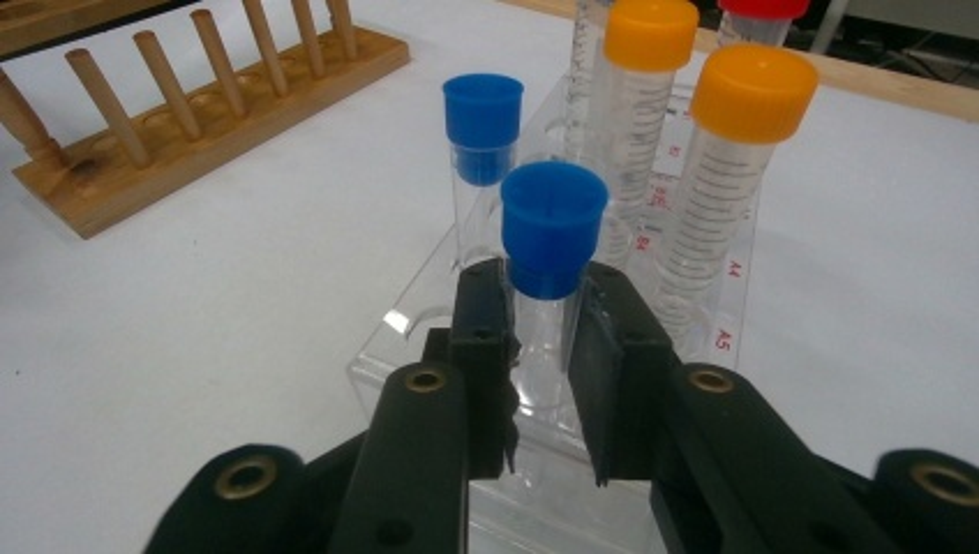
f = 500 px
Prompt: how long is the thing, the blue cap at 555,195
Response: approx. 20 mm

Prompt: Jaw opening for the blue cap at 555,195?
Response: approx. 12 mm

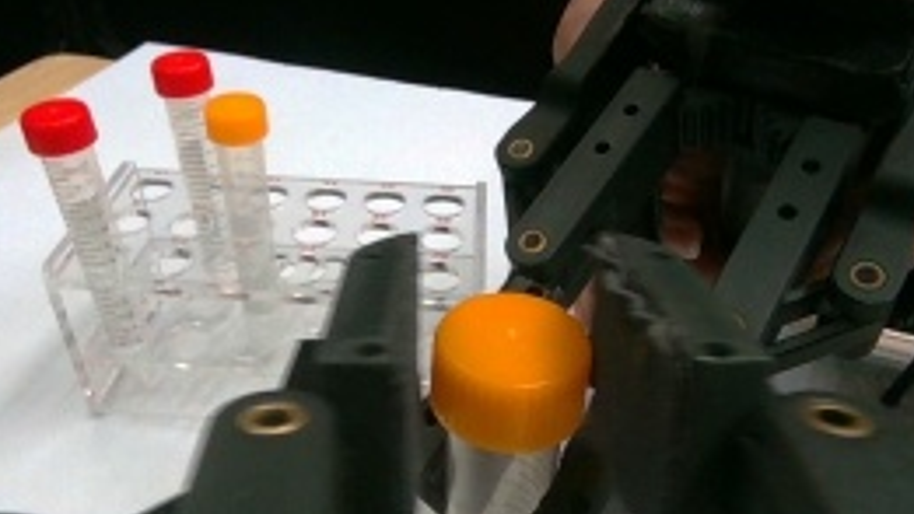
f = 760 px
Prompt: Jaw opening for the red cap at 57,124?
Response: approx. 20 mm

